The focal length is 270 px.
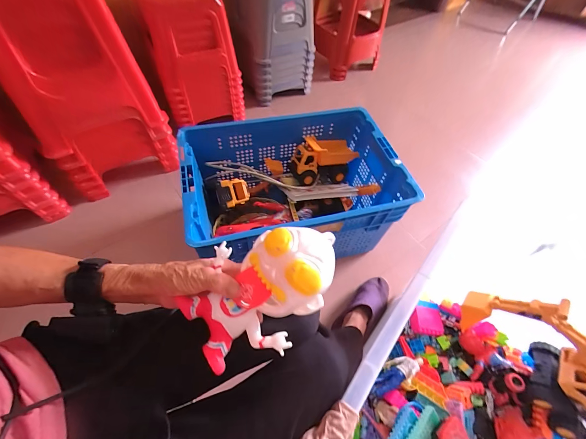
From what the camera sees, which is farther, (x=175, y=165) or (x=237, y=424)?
(x=175, y=165)

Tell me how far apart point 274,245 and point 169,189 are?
842 millimetres

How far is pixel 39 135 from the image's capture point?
752 mm

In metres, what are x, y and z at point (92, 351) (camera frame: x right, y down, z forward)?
(-0.233, 0.154, 0.318)

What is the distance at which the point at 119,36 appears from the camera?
69.4 centimetres

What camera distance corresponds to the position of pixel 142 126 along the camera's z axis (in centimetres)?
87.1

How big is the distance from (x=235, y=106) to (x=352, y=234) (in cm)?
73.9

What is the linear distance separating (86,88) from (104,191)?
34.8 centimetres

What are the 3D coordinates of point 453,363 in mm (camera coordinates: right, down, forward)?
(424, 382, 725)

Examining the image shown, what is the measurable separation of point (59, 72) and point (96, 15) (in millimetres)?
172

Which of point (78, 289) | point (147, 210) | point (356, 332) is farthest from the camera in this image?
point (147, 210)

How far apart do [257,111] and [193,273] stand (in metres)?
1.16

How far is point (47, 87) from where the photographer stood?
0.69m

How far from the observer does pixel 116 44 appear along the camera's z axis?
693mm

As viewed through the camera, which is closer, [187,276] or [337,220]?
[187,276]

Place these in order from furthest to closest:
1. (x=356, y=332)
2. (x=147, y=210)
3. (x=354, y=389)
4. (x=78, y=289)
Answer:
1. (x=147, y=210)
2. (x=356, y=332)
3. (x=354, y=389)
4. (x=78, y=289)

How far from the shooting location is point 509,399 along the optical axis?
0.64 metres

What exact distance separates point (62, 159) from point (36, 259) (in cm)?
67.4

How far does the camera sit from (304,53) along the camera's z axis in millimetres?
1198

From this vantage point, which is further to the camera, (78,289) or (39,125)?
(39,125)

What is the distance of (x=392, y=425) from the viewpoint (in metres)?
0.57

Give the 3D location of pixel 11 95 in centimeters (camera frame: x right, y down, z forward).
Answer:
(-68.9, -30.4, 67.2)

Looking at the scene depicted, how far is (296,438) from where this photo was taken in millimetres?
315
